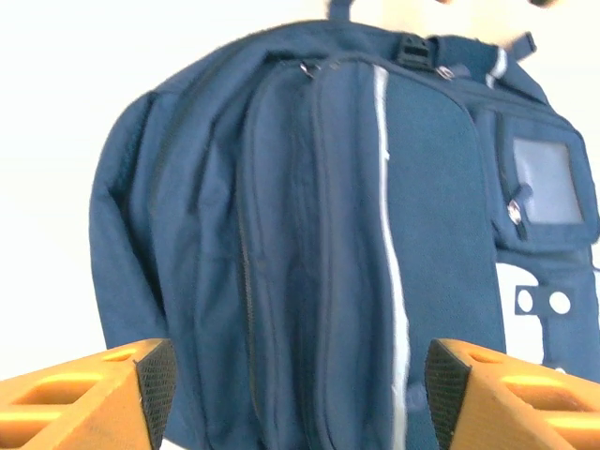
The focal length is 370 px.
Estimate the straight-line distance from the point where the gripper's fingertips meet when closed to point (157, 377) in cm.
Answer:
3.4

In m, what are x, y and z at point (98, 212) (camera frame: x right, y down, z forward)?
(-0.097, -0.005, 0.179)

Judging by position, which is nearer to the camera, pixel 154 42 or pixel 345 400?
pixel 345 400

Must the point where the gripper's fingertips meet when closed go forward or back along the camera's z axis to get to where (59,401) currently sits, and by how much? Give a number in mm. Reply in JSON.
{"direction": "back", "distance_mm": 21}

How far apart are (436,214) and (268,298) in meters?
0.12

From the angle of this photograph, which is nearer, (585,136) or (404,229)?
(404,229)

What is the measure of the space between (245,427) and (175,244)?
0.10m

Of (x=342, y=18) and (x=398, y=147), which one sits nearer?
(x=398, y=147)

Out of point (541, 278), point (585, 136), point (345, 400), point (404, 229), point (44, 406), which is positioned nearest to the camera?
point (44, 406)

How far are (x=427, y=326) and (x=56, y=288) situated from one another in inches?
8.70

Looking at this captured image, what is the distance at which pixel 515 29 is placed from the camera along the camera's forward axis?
438mm

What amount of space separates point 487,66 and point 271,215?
273 millimetres

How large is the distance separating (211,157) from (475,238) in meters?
0.18

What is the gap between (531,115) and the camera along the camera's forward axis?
1.083 ft

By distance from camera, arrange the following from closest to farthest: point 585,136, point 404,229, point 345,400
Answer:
point 345,400 < point 404,229 < point 585,136

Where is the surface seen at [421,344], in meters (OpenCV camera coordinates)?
(0.073, 0.071, 0.216)

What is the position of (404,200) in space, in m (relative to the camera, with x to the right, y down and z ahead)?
(0.063, -0.013, 0.218)

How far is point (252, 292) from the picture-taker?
0.18 m

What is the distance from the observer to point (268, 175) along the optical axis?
0.18 meters

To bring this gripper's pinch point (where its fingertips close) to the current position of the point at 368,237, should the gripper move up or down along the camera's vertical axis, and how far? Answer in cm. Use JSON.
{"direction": "up", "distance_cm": 2.6}

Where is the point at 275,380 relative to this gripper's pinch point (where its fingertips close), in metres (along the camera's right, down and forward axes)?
(-0.012, 0.041, 0.082)

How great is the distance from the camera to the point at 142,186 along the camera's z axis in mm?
189

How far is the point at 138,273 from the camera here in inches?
7.20

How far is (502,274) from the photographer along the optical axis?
0.892 feet

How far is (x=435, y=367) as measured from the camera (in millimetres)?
89

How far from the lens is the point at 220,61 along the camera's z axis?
201mm

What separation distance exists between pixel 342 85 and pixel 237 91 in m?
0.06
